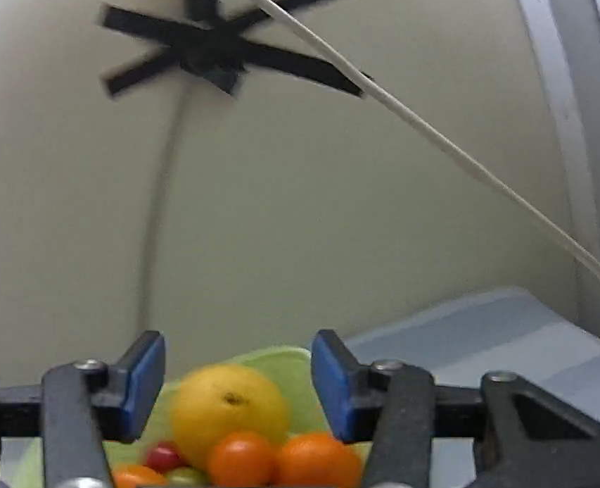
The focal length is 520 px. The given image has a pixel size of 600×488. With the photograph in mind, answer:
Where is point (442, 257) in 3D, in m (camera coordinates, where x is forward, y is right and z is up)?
(0.427, 0.119, -0.012)

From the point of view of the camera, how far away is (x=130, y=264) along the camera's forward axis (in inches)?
16.21

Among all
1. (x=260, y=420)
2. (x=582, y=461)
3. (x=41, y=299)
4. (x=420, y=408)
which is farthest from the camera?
(x=41, y=299)

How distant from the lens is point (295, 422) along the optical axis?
0.29m

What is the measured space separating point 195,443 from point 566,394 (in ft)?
0.66

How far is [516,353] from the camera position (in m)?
0.32

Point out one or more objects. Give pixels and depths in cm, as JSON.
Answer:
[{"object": "big round yellow citrus", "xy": [231, 411], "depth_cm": 25.3}, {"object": "red cherry tomato", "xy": [164, 455], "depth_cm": 27.1}]

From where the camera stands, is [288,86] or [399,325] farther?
[399,325]

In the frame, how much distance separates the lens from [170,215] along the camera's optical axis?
1.327ft

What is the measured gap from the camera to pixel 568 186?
41.8 centimetres

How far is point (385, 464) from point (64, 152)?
0.39 m

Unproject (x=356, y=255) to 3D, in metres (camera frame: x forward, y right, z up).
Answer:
(0.421, 0.046, -0.009)

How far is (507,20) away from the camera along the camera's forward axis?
0.39m

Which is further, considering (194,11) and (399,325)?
(399,325)

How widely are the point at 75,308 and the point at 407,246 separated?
11.16 inches

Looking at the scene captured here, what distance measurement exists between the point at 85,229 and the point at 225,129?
14.1 centimetres

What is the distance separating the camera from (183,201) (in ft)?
1.32

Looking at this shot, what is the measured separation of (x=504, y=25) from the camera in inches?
15.21
